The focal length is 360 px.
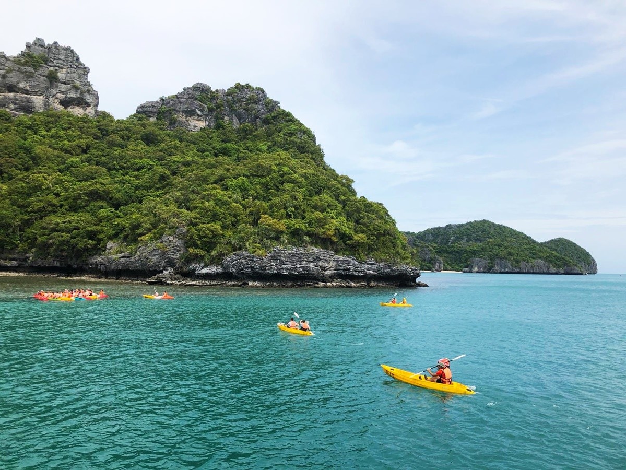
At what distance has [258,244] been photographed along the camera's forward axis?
64429 millimetres

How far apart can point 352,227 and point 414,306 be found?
97.3 ft

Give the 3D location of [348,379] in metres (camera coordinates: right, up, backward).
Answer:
(1.90, -7.75, -19.06)

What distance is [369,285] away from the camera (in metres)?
72.7

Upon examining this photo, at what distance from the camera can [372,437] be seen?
12968 mm

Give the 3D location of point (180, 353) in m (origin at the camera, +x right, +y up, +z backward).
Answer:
(-8.36, -7.53, -22.49)

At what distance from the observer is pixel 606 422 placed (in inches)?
583

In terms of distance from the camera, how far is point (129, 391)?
16178mm

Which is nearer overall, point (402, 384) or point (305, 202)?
point (402, 384)

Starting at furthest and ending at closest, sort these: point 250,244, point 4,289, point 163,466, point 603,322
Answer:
point 250,244 → point 4,289 → point 603,322 → point 163,466

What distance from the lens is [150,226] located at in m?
67.7

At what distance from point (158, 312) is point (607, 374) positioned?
3666 centimetres

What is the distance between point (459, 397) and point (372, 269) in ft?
178

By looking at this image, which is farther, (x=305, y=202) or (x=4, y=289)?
(x=305, y=202)

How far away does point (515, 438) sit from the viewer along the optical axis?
13.2 metres

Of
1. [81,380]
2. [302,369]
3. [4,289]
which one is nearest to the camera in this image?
[81,380]

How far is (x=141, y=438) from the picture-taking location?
12.1 m

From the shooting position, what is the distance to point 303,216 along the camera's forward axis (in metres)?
72.8

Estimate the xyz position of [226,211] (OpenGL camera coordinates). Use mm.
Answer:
(-16986, 4660, -70050)

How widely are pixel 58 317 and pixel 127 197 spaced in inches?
2068

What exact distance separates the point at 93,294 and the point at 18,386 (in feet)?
99.9

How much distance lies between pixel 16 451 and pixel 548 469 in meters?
16.6

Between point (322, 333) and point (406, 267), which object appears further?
point (406, 267)
